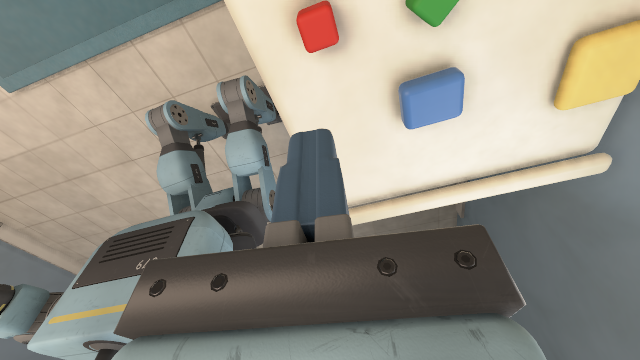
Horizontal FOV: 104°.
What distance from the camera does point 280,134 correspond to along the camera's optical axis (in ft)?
5.544

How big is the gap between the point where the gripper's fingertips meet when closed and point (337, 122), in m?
0.471

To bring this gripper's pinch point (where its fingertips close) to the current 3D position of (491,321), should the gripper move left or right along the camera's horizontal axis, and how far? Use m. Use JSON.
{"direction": "right", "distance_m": 0.035}

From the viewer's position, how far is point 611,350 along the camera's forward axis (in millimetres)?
901

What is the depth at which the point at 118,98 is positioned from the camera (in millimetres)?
1495

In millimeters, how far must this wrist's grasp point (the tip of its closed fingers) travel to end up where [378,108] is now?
475

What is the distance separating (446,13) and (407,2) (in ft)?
0.212

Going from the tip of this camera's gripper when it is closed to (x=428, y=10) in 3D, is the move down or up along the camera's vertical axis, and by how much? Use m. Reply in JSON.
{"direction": "up", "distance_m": 0.252}

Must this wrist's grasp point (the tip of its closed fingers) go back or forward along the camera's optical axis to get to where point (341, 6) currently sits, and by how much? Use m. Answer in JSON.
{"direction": "forward", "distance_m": 0.300}

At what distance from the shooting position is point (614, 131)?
2.274 feet

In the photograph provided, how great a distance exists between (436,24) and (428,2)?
37 millimetres

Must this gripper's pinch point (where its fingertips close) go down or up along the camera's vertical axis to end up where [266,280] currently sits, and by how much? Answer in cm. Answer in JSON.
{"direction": "down", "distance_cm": 3.6}

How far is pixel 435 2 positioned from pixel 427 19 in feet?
0.077

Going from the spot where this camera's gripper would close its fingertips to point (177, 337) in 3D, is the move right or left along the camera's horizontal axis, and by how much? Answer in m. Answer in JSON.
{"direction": "left", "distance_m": 0.033}

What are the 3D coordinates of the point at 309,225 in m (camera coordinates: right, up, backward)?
(-0.003, -0.015, -0.082)

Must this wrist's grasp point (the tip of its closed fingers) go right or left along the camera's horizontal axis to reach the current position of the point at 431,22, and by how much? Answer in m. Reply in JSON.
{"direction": "right", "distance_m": 0.180}

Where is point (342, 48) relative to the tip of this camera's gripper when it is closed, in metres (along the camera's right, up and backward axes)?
(0.044, 0.238, -0.345)

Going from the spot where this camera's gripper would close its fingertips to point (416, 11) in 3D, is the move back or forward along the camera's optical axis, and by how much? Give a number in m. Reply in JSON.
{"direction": "forward", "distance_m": 0.263}

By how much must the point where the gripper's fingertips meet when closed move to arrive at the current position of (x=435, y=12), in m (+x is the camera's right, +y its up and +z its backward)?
(0.181, 0.250, -0.261)

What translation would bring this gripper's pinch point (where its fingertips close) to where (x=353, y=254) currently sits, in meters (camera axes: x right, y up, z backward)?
(0.010, -0.030, 0.067)
